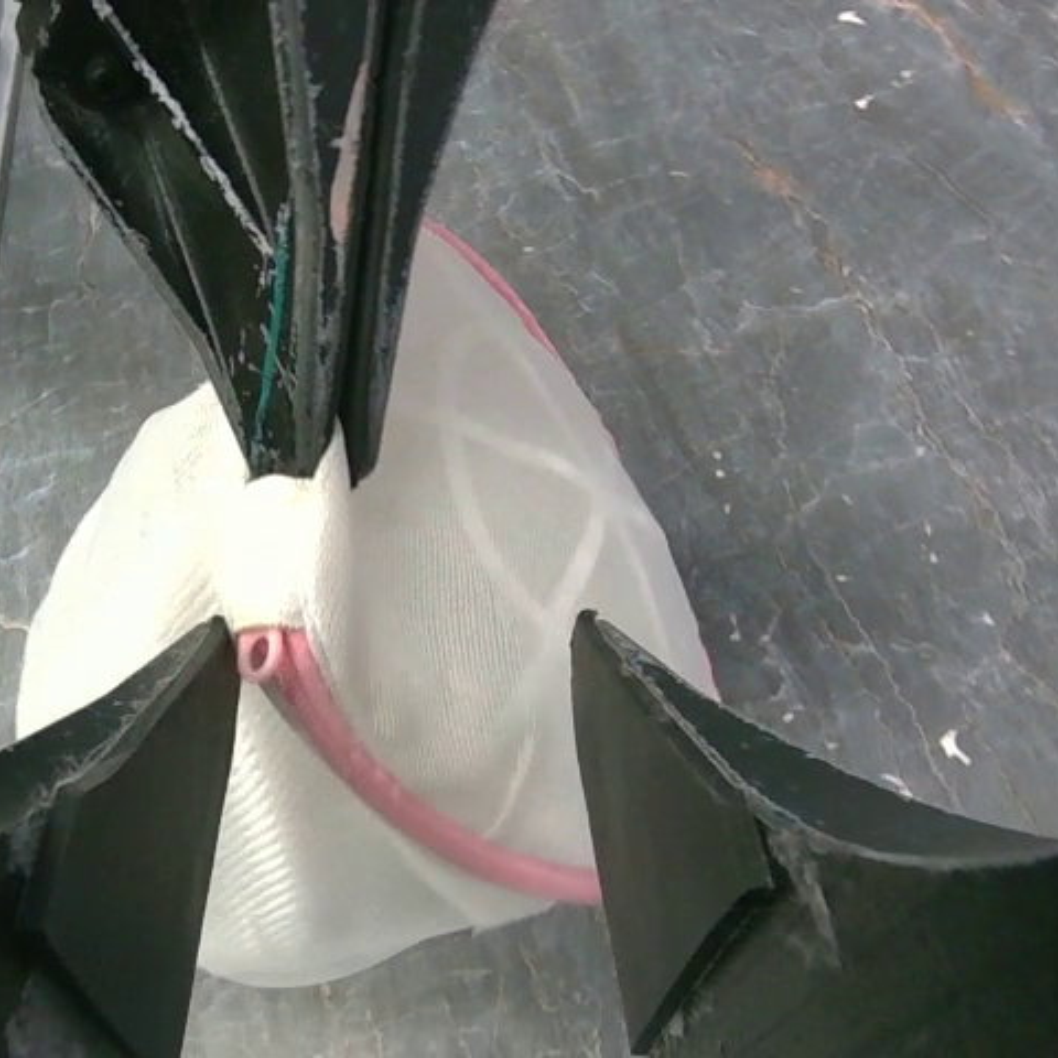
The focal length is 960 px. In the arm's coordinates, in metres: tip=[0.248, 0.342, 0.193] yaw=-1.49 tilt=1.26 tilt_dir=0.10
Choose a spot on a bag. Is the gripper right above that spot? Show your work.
Bag: pixel (402, 585)
Where the gripper would land: (405, 643)
Gap right in the image ≈ 0.000 m
Gap up in the image ≈ 0.010 m
Image right, in the arm's axes = (cos(yaw), sin(yaw)) = (cos(-1.49), sin(-1.49)) = (0.081, -0.997)
Image up, in the arm's axes = (-sin(yaw), cos(yaw)) = (0.997, 0.081)
Move = gap right × image right + gap up × image up = 0.000 × (0.081, -0.997) + 0.010 × (0.997, 0.081) = (0.010, 0.001) m
Target = tip + move = (0.248, 0.342) + (0.010, 0.001) = (0.258, 0.343) m
Length of the move = √(0.010² + 0.001²) = 0.010 m
Lined up (within 0.02 m)? 0.010 < 0.02, so yes
